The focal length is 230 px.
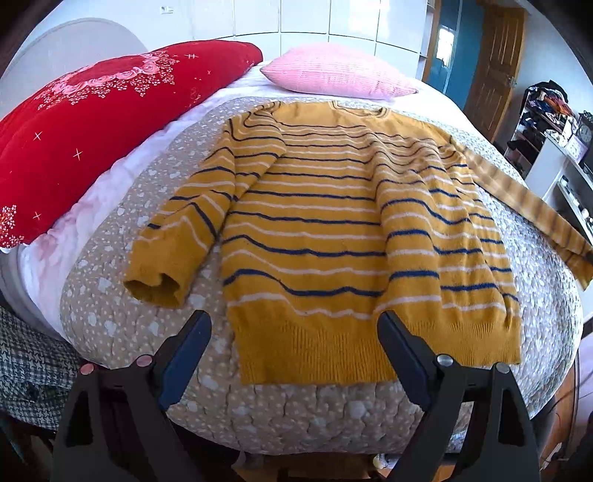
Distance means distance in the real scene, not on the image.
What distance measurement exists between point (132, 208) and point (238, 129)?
0.687ft

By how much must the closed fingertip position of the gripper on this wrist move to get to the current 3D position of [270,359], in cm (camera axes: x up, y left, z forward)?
(-4.8, 1.7, 2.8)

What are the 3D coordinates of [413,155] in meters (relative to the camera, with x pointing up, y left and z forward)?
(0.163, -0.208, 0.334)

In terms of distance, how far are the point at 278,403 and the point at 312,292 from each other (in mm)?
98

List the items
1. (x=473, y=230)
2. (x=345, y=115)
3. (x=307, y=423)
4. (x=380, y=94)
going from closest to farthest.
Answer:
(x=307, y=423), (x=473, y=230), (x=345, y=115), (x=380, y=94)

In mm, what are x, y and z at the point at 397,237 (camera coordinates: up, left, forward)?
(12, -104, 211)

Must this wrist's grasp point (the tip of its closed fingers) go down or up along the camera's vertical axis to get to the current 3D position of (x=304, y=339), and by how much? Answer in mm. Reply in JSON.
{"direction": "down", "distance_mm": 35}

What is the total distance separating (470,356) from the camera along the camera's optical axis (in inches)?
5.88

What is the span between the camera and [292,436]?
12.8 centimetres

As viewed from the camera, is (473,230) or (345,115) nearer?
(473,230)

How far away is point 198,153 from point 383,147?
0.315 m

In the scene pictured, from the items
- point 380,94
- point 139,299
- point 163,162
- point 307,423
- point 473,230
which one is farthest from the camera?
point 380,94

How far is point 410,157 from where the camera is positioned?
0.335m

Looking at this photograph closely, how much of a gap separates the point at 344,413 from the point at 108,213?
38.6 cm

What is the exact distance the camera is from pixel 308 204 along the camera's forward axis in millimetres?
263

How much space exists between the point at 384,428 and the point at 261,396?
10.3 cm

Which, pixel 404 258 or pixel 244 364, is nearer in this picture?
pixel 244 364

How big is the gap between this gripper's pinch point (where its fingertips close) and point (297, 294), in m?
0.063

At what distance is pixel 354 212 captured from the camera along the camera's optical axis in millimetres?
256

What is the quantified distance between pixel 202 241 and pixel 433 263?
0.226 metres

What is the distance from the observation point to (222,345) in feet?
0.539

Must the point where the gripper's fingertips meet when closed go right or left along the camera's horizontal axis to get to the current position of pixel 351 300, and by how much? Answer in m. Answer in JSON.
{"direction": "right", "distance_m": 0.050}

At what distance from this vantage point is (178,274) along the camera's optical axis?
0.174 meters

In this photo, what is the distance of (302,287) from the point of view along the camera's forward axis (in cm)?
19.8

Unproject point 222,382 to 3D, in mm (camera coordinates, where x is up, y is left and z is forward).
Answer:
(-102, 55, 148)

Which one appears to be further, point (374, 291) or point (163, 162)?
point (163, 162)

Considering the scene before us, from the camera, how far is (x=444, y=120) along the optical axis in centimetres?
54.5
